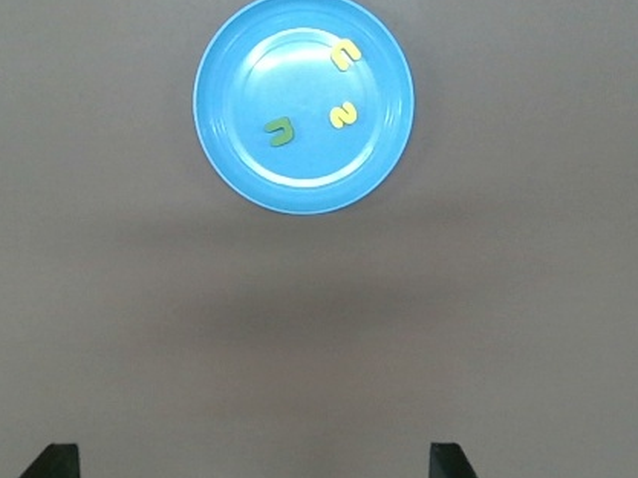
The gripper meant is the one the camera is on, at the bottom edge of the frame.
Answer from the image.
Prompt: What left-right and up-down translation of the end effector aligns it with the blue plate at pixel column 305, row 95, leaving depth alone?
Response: 20 mm to the right and 153 mm up to line up with the blue plate.

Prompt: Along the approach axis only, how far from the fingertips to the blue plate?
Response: Approx. 398 mm.

